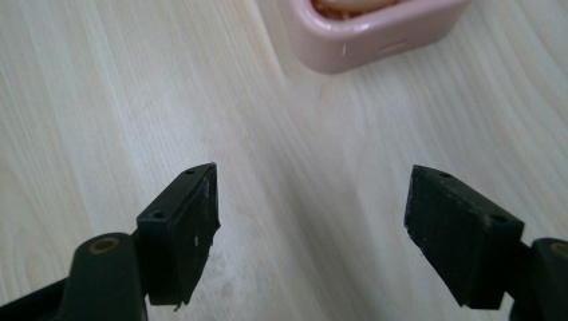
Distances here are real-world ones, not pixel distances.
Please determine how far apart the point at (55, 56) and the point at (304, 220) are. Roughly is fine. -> About 7 in
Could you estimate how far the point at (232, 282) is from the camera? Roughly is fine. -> About 6 in
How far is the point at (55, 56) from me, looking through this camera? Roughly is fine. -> About 6 in
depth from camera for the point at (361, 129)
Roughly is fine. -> About 6 in
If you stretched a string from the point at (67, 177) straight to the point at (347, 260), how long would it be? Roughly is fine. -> About 6 in
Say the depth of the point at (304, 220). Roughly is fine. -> About 6 in
